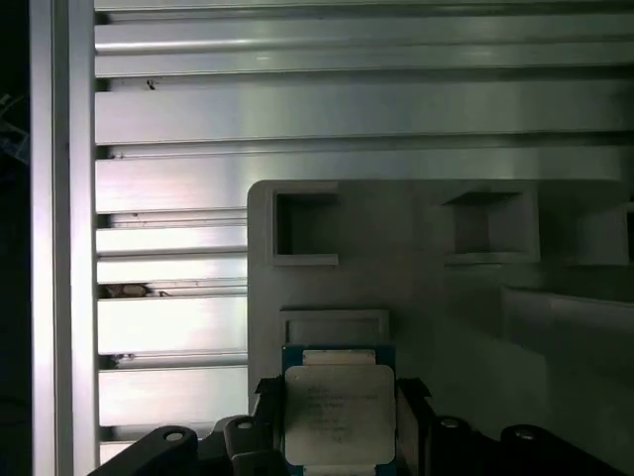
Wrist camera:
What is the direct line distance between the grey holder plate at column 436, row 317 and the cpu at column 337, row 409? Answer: 94 millimeters
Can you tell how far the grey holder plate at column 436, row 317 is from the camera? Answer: 216 millimeters
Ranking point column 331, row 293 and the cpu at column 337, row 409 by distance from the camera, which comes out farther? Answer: point column 331, row 293
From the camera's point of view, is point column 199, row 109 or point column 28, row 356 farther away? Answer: point column 28, row 356
